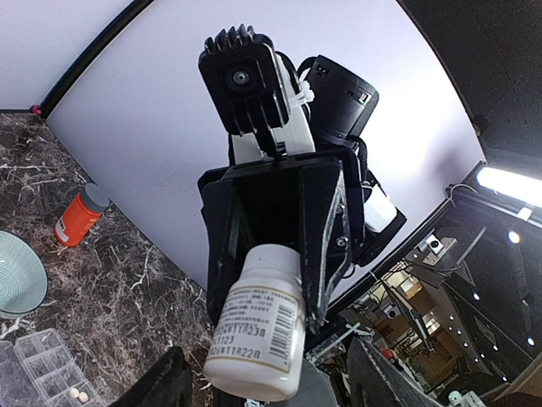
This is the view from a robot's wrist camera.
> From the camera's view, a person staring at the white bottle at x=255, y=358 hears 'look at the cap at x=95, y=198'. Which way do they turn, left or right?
left
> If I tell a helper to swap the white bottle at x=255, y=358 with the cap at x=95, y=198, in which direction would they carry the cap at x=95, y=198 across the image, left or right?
right
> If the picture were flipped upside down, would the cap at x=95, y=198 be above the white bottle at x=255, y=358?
no
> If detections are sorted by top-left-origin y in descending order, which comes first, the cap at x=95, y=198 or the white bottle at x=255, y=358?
the white bottle
